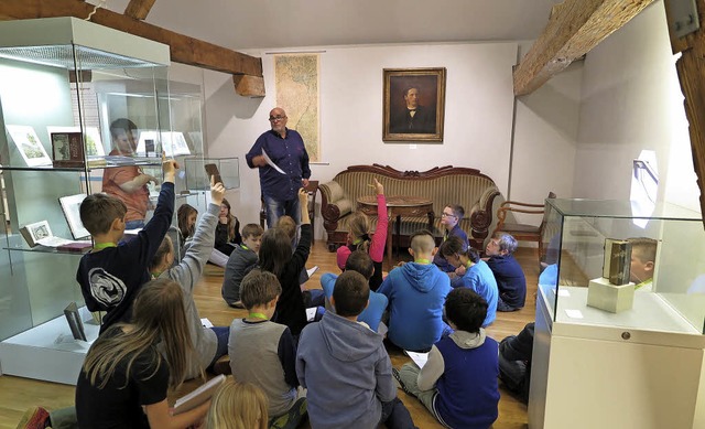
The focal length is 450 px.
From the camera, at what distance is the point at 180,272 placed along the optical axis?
2.46 m

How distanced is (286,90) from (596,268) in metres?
5.50

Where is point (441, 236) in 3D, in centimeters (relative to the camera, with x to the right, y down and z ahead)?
(111, 28, 567)

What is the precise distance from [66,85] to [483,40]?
16.6ft

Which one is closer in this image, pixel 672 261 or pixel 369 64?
pixel 672 261

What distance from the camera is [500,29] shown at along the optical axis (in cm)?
591

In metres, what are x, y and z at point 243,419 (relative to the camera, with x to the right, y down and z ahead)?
(-0.32, 0.60, 1.33)

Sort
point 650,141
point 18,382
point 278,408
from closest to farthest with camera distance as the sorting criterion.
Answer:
point 278,408 → point 18,382 → point 650,141

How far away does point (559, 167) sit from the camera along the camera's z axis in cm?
618

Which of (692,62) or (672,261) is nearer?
(692,62)

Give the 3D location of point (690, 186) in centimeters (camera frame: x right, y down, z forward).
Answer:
(201, -16, 270)

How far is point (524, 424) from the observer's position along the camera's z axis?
2363 mm

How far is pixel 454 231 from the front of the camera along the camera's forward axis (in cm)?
428

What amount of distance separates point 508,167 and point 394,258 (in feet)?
6.87

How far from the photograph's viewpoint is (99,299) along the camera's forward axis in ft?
6.98

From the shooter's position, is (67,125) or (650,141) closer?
(67,125)

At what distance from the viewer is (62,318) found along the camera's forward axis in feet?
10.1

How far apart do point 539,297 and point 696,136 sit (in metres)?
1.06

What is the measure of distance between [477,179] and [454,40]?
1912mm

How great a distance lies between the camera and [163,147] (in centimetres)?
314

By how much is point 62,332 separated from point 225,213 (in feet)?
7.88

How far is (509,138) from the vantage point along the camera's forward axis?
6180 millimetres

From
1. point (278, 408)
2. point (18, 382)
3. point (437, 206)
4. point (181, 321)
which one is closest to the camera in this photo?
point (181, 321)
